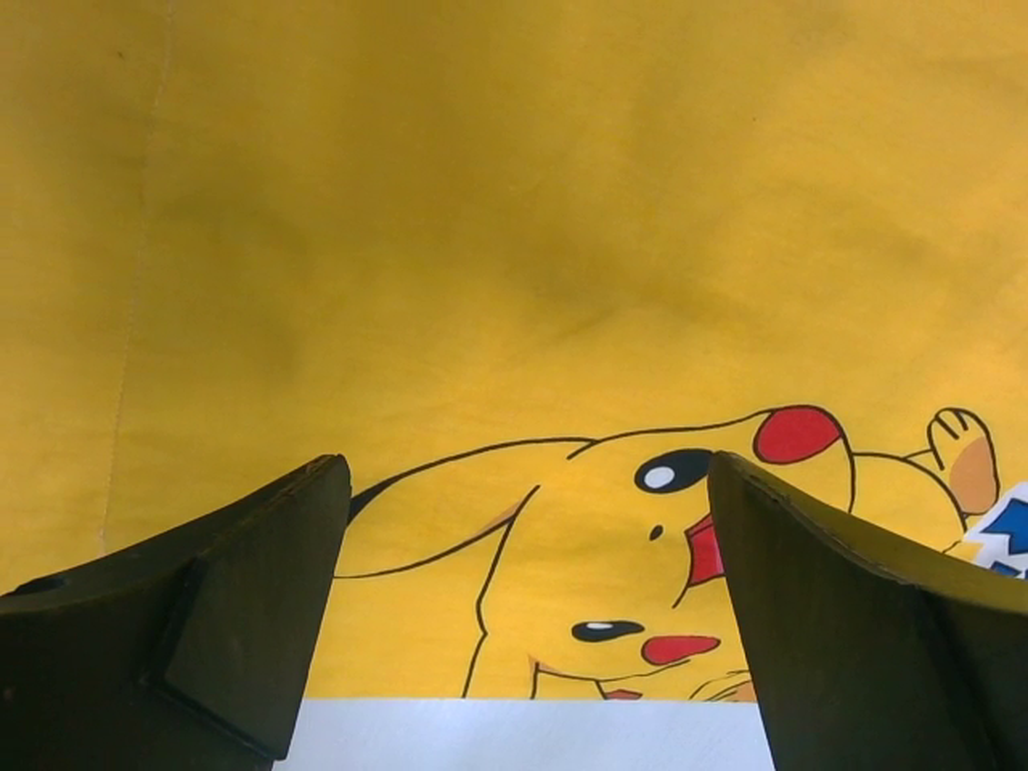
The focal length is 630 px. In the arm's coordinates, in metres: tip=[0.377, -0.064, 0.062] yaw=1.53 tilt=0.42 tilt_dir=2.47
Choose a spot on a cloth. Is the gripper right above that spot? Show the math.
Cloth: at (482, 241)
Spot straight below the gripper: (491, 382)
Offset right in the picture ≈ -0.001 m
Offset up in the picture ≈ 0.042 m
Picture right, in the arm's axes = (cos(yaw), sin(yaw)) = (cos(1.53), sin(1.53)) = (0.041, 0.999)
Picture up, in the arm's axes = (-sin(yaw), cos(yaw)) = (-0.999, 0.041)
Move = offset right × picture right + offset up × picture up = -0.001 × (0.041, 0.999) + 0.042 × (-0.999, 0.041) = (-0.042, 0.001) m
New position = tip + move = (0.377, -0.064) + (-0.042, 0.001) = (0.335, -0.063) m
Distance to move = √((-0.042)² + 0.001²) = 0.042 m
Lined up (within 0.02 m)? 0.042 ≥ 0.02, so no
